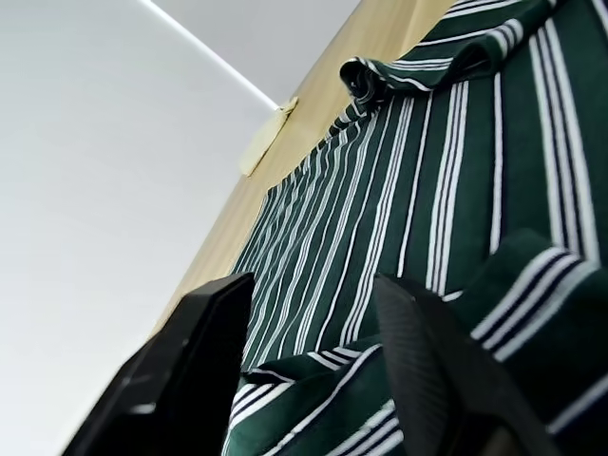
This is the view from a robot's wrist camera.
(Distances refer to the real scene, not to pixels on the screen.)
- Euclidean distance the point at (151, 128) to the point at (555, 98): 81.4 cm
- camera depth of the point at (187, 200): 73.9 cm
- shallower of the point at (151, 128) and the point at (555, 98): the point at (555, 98)
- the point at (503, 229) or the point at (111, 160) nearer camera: the point at (503, 229)
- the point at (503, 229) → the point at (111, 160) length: 78.5 cm
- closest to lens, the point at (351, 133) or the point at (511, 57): the point at (511, 57)
